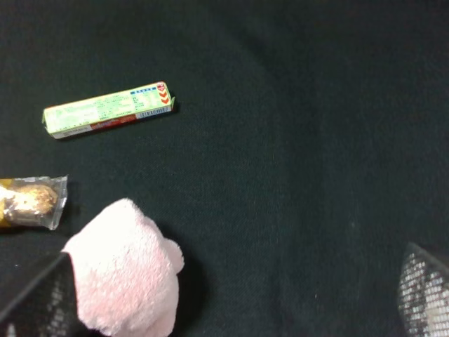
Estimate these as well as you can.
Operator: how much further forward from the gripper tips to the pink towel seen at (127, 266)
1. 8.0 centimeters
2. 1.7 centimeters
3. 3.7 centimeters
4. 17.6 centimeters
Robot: 4
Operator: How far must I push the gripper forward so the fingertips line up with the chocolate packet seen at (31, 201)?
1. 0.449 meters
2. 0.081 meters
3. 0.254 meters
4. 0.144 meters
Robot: 3
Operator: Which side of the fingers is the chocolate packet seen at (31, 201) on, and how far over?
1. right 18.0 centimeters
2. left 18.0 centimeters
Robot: 2
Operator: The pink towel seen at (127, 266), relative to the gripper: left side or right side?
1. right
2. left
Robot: 2
